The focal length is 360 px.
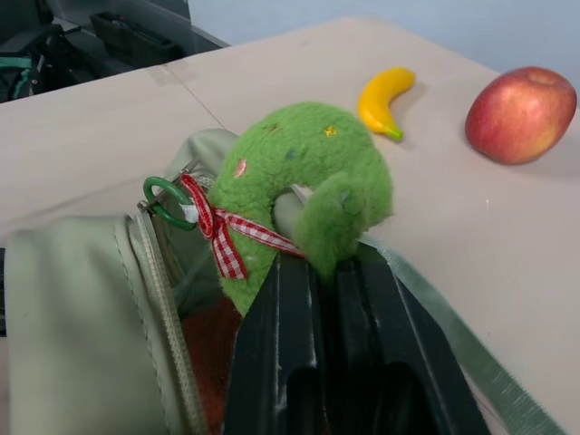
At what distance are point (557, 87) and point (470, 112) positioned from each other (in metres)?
0.07

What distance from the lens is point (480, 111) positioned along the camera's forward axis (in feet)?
1.14

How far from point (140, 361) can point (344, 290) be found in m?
0.07

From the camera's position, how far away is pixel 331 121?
9.6cm

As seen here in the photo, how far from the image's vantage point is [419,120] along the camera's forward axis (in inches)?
16.17

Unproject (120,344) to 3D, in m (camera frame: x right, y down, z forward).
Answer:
(-0.048, 0.037, 0.103)

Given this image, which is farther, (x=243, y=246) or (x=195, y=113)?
(x=195, y=113)

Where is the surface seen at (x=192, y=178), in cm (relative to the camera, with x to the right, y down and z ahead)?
(-3.0, -1.2, 11.4)

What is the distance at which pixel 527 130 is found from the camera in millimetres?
323

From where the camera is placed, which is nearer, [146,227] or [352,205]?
[352,205]

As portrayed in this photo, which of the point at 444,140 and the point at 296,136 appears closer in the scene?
the point at 296,136

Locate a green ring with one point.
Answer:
[163,200]

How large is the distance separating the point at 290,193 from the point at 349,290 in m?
0.04

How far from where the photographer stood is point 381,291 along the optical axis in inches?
2.61

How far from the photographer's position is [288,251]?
0.09 meters

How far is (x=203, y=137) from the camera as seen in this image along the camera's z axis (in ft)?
0.43

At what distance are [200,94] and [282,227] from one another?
1.362 ft

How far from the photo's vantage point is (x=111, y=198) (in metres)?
0.33
